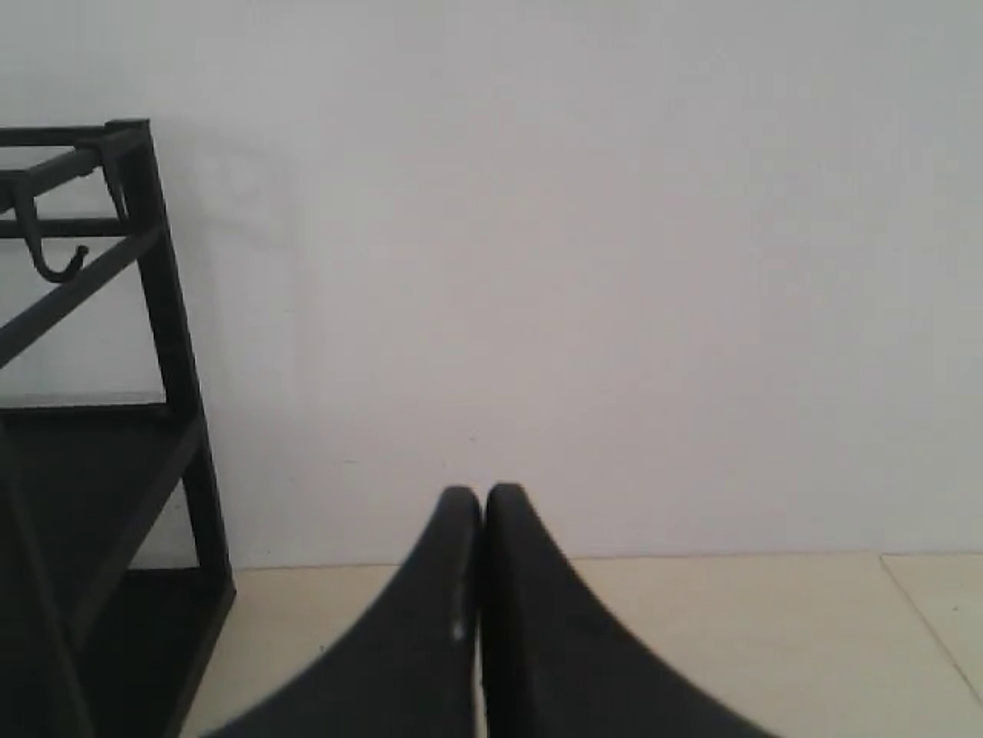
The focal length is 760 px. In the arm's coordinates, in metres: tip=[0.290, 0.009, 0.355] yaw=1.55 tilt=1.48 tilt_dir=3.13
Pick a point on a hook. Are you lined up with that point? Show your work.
Hook: pixel (25, 211)
Spot straight below the gripper: below the picture
Gap right in the picture ≈ -0.205 m
Gap up in the picture ≈ 0.238 m
Picture right, in the arm's axes = (cos(yaw), sin(yaw)) = (cos(1.55), sin(1.55)) = (0.021, 1.000)
Picture up, in the arm's axes = (-sin(yaw), cos(yaw)) = (-1.000, 0.021)
Move = gap right × picture right + gap up × picture up = -0.205 × (0.021, 1.000) + 0.238 × (-1.000, 0.021) = (-0.242, -0.200) m
Target = tip + move = (0.290, 0.009) + (-0.242, -0.200) = (0.048, -0.191) m
Distance to move = √((-0.242)² + (-0.200)²) = 0.314 m
Lined up (within 0.02 m)? 0.314 ≥ 0.02, so no
